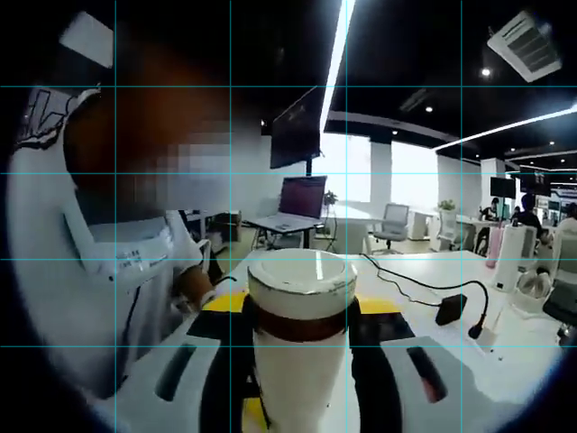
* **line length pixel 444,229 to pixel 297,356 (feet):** 11.3
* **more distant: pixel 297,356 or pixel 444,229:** pixel 444,229
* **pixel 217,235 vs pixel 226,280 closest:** pixel 226,280
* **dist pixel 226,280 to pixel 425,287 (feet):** 1.9
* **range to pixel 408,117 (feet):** 10.7
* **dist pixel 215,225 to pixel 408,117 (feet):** 14.1
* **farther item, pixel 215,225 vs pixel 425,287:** pixel 215,225
